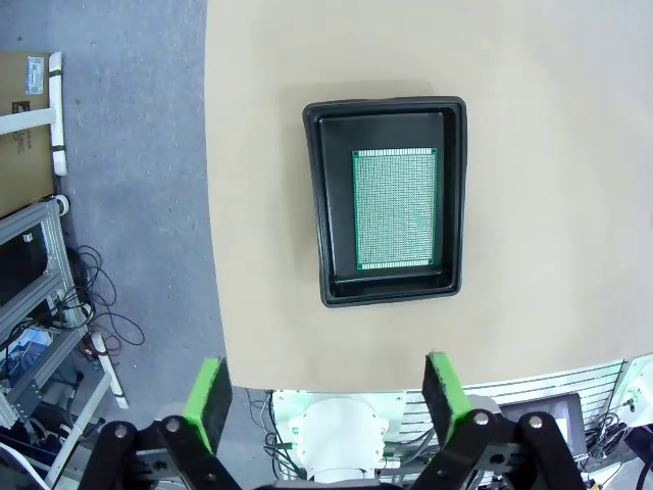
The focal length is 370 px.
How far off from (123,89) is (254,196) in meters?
1.118

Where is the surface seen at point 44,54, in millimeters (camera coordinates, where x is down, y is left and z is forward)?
(-747, 1084, 955)

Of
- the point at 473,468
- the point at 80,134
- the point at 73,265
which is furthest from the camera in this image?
the point at 73,265

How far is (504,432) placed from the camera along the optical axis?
0.090m

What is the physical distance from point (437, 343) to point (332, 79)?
31.3 cm

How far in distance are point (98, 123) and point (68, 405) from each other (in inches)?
56.04

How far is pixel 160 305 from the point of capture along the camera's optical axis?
1445mm

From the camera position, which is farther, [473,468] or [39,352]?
[39,352]

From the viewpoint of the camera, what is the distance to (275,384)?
438 millimetres

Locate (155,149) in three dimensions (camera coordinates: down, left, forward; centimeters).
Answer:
(-35.7, 61.3, 118.5)

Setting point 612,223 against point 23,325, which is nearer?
point 612,223

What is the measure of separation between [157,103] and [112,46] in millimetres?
302

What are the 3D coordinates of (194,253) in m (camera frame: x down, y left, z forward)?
(0.017, 0.508, 1.347)

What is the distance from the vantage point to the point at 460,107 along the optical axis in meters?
0.284

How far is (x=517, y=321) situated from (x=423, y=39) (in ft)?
1.104

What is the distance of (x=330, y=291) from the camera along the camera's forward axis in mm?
351

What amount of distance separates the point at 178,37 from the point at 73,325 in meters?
1.203

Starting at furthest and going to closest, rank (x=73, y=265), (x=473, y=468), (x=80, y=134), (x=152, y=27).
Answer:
1. (x=73, y=265)
2. (x=80, y=134)
3. (x=152, y=27)
4. (x=473, y=468)

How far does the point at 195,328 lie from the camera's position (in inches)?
58.55

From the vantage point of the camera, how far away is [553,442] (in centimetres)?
7.7

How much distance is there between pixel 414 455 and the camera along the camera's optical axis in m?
0.612

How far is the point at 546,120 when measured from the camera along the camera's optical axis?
0.314 meters

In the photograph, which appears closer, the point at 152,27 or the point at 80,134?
the point at 152,27
